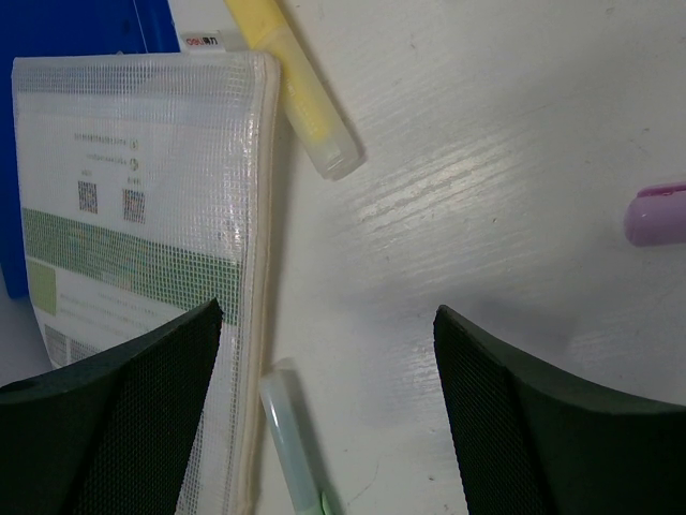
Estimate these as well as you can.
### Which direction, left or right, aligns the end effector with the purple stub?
right

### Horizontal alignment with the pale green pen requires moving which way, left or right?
left

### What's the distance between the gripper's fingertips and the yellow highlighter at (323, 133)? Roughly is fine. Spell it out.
ten centimetres

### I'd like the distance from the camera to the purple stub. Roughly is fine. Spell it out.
fifteen centimetres

